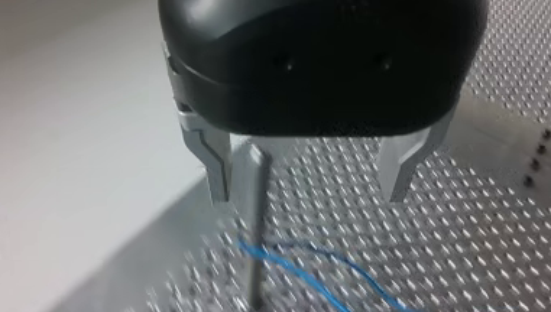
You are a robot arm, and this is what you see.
Check whether the plain post @ (253, 236) lies at a greater depth than point (54, 126). (yes/no)
=> No
Please compare point (123, 247) and point (129, 111) and say which is nearer to the camera. Use a full sentence.
=> Comparing how far point (123, 247) and point (129, 111) are from the camera, the nearer is point (123, 247).
I'd like the distance from the camera to point (109, 84). A rough figure will do. Tell me briefly.
=> The image puts point (109, 84) at a depth of 50 cm.
What distance is point (372, 226) from the camera at? A rough figure will do. Use a full sentence.
=> As far as I can tell, point (372, 226) is 39 cm from the camera.
closest to cam between point (197, 292) and point (479, 103)? Use a full sentence.
=> Checking point (197, 292) against point (479, 103), the one with less depth is point (197, 292).
Estimate the distance that separates the plain post @ (253, 236) and point (479, 103). A rough figure will do. Use a full sentence.
=> Going straight from the plain post @ (253, 236) to point (479, 103) covers 39 cm.
What is the true 3D distance from point (129, 111) to point (197, 292)? A rough figure will do. Use a full sentence.
=> A straight line from point (129, 111) to point (197, 292) would be 23 cm long.
